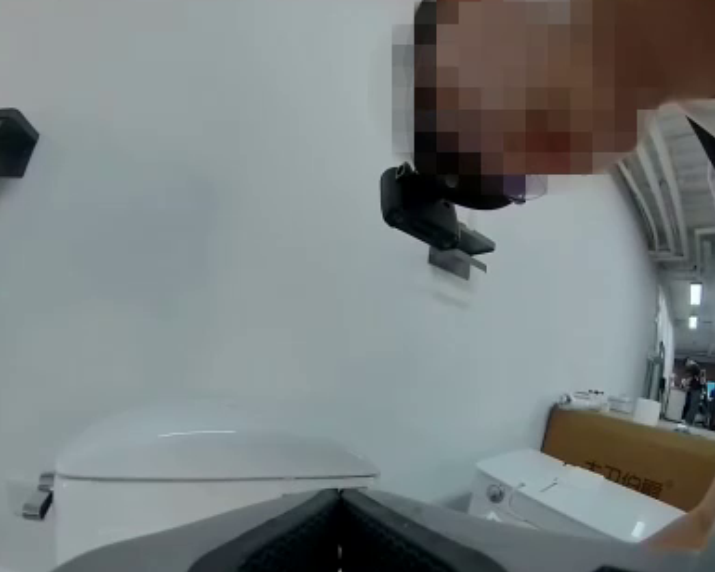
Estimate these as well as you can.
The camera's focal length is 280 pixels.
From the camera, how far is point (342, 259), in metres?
0.695
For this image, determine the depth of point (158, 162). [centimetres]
52.2
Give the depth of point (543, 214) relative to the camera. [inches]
50.0
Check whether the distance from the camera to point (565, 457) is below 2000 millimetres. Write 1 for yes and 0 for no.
1
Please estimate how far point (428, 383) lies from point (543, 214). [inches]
42.0
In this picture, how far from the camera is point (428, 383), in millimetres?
780
